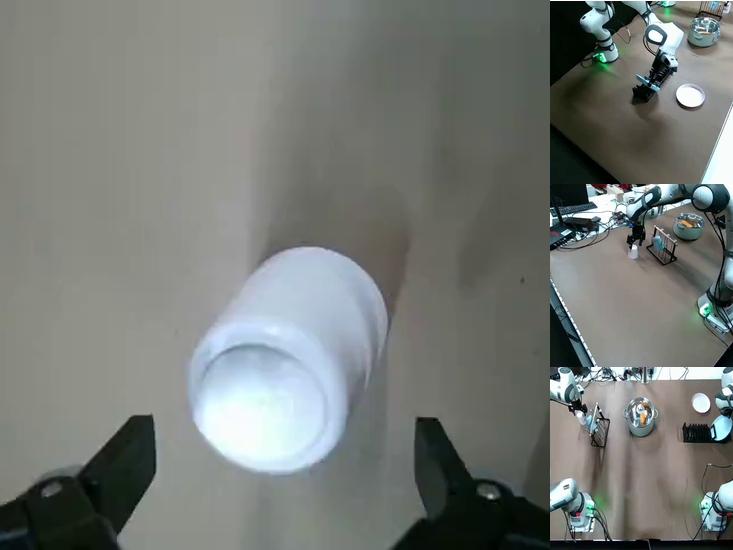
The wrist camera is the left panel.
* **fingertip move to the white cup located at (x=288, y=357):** Right by 0.2 centimeters, then up by 3.0 centimeters, then back by 1.7 centimeters
